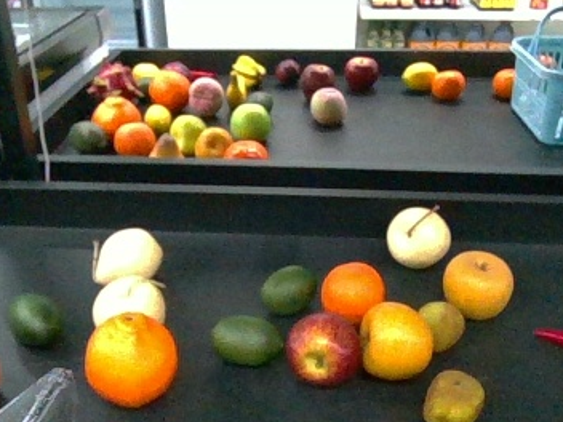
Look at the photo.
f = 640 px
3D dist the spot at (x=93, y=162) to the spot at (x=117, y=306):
0.426 metres
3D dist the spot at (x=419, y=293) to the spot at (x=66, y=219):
0.556 metres
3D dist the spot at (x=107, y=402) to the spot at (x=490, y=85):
1.414 metres
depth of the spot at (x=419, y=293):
0.856 metres
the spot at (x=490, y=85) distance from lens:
1.742 metres
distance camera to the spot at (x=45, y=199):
0.992 metres
